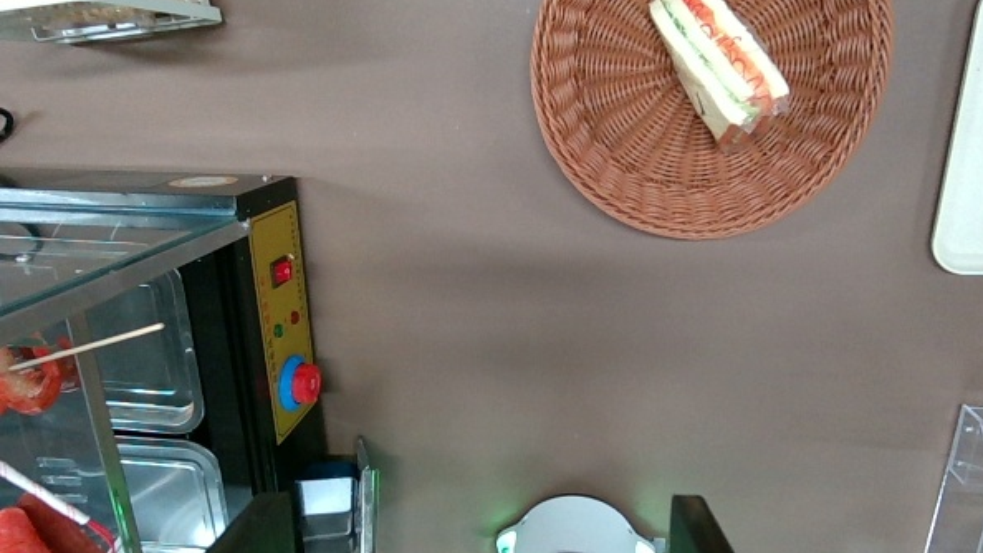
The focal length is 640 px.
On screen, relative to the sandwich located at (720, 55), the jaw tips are lower.
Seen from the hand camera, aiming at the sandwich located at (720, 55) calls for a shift up.
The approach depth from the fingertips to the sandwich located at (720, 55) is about 14 inches.
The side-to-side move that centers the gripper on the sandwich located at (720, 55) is 6 inches right.
